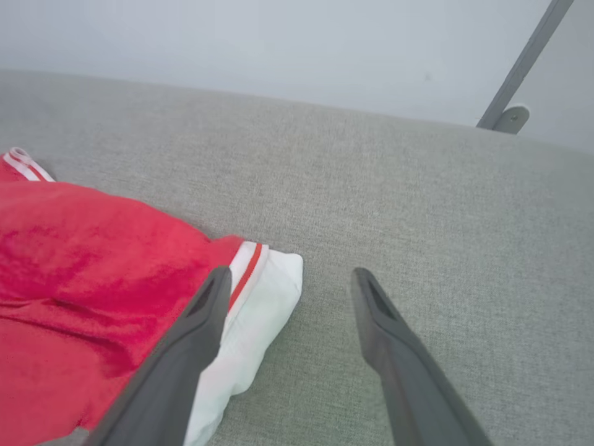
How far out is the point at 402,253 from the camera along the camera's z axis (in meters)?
0.22

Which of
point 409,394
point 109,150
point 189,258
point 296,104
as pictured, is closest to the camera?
point 409,394

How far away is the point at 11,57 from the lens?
0.48m

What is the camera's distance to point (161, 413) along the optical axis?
0.205 ft

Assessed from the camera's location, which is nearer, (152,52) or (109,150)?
(109,150)

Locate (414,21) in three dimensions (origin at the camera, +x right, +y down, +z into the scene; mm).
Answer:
(142, -243, 368)

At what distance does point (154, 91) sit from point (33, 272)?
9.11 inches

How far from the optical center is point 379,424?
0.538ft

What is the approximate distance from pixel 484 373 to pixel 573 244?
134 mm

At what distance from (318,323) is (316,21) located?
373 millimetres

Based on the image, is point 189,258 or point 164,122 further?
point 164,122

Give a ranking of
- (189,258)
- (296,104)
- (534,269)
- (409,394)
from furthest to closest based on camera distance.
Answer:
1. (296,104)
2. (534,269)
3. (189,258)
4. (409,394)

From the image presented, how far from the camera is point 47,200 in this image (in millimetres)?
170

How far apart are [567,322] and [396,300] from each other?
11.2 centimetres

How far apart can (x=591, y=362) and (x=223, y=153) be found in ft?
0.96

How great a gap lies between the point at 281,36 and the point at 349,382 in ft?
1.36

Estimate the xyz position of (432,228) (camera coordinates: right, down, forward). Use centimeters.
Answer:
(10.0, 0.4, 23.0)

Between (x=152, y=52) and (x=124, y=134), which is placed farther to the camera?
(x=152, y=52)

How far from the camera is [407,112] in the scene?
0.47 m

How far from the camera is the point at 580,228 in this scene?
0.24 metres

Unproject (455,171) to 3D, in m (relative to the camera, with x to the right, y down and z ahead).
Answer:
(0.137, -0.044, 0.268)

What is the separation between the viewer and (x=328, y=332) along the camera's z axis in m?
0.19

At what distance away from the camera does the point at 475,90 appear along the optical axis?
0.43 meters
